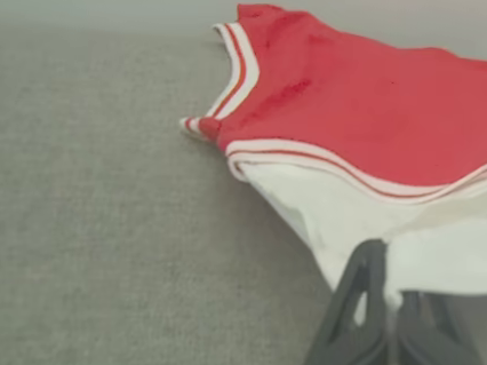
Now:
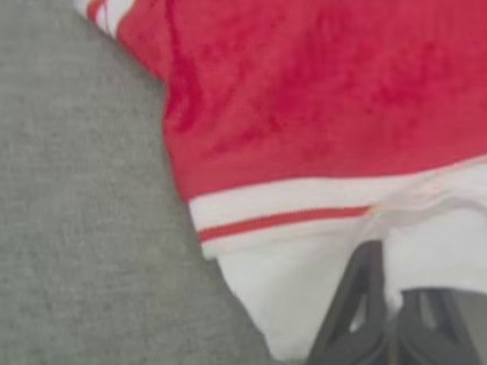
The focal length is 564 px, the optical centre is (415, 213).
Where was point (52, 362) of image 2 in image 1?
out of view
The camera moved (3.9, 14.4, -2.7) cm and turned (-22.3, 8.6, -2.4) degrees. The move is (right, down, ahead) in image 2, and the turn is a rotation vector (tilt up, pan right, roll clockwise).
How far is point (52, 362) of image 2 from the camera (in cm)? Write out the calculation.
Match in image 1: out of view, so can't triangulate
Depth ≈ 15.2 cm
